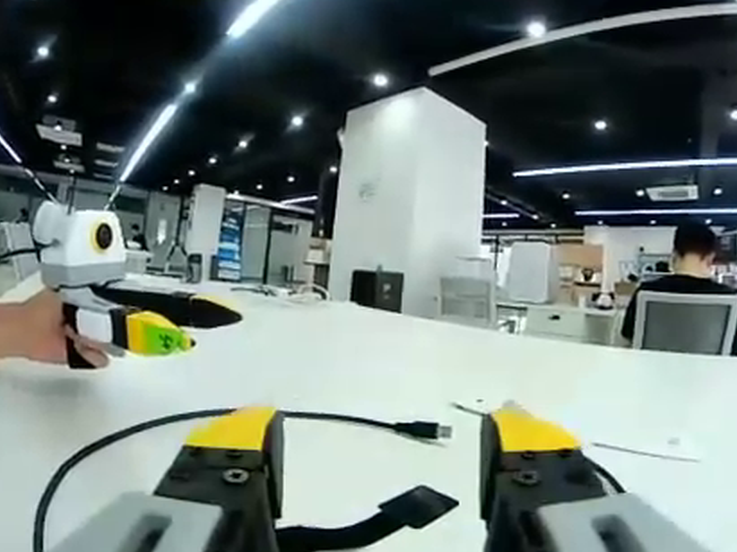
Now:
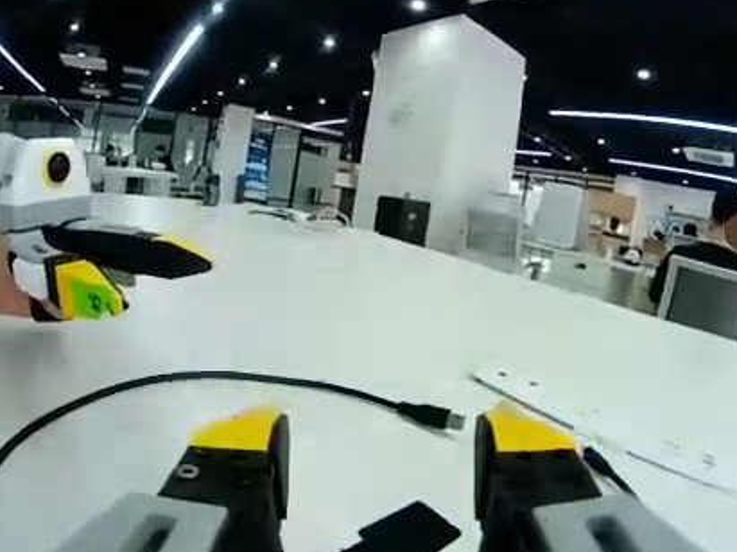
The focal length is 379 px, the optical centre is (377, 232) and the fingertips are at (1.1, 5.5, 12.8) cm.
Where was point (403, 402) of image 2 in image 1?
[398, 423]
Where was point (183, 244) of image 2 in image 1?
[217, 301]
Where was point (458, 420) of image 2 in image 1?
[445, 430]
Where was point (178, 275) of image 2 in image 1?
[214, 325]
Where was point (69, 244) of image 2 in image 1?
[120, 300]
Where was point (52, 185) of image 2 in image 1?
[99, 251]
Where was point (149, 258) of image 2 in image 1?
[190, 313]
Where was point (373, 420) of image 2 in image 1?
[371, 438]
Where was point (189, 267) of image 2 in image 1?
[223, 319]
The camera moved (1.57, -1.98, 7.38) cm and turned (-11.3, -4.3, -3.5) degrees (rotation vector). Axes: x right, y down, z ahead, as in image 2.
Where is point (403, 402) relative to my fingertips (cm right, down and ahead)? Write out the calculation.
Match in image 1: (398, 423)
Lens distortion: too large to triangulate
Depth: about 26.8 cm
Right of the camera: about 2.0 cm
Down from the camera: about 13.0 cm
Offset = (right, down, depth) - fingertips = (2.0, 13.0, 26.8) - (1.1, 5.5, 12.8) = (0.9, 7.5, 14.0) cm
Between the fingers? no
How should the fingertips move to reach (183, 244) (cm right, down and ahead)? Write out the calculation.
Match in image 1: (217, 301)
Lens distortion: noticeable, but triangulation still works here
With the camera's turn undone = (217, 301) rotated by (11.3, 4.3, 3.5) degrees = (250, 216)
Disparity in x = 250 - 183 = 67 px
Pixels from centre = 250 - 377 = -127 px
Depth = (focal length * move right - pixels from centre * move ahead) / disparity = (379 * 1.57 - (-127) * 7.38) / 67 = (595.03 - (-937.26)) / 67 = 1532.29 / 67 = 22.9 cm
Right of the camera: about -12.9 cm
Down from the camera: about 0.8 cm
Offset = (right, down, depth) - fingertips = (-12.9, 0.8, 22.9) - (1.1, 5.5, 12.8) = (-14.0, -4.7, 10.1) cm
Between the fingers? no
